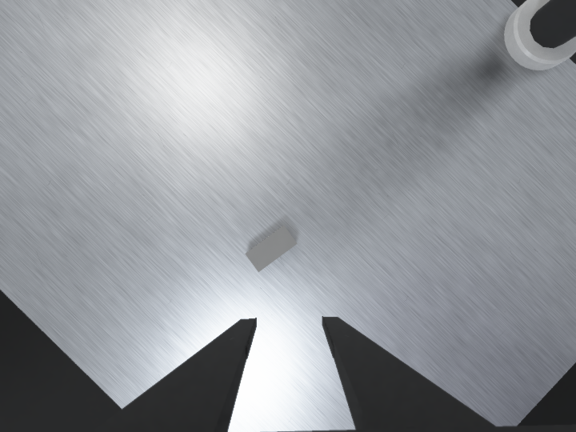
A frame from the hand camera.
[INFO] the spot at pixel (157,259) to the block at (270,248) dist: 14.5 cm
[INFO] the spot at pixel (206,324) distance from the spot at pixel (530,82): 51.9 cm
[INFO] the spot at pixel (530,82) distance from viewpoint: 42.7 cm
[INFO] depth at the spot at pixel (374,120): 42.1 cm
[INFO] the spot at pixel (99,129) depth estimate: 41.2 cm
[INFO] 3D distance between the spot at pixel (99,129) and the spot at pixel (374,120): 34.7 cm
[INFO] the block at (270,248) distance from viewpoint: 39.1 cm
